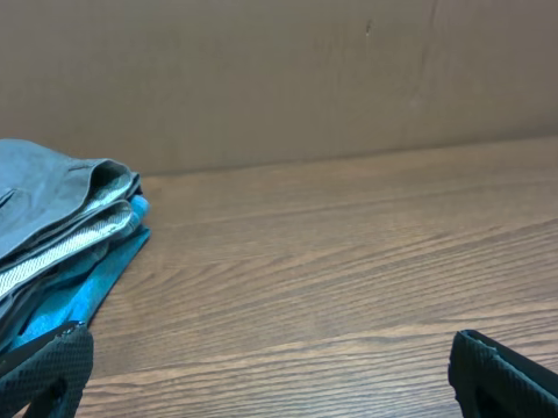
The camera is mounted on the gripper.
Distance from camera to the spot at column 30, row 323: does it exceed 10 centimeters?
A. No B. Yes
B.
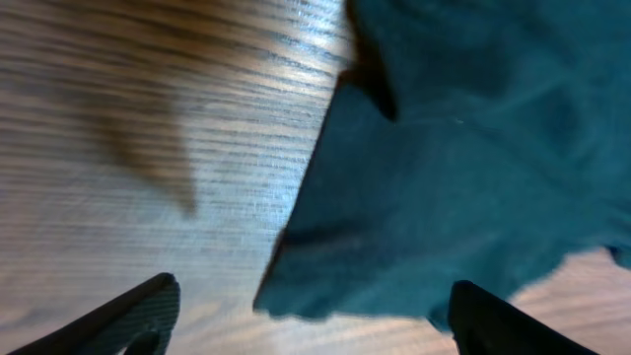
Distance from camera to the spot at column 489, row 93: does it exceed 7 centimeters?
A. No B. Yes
B.
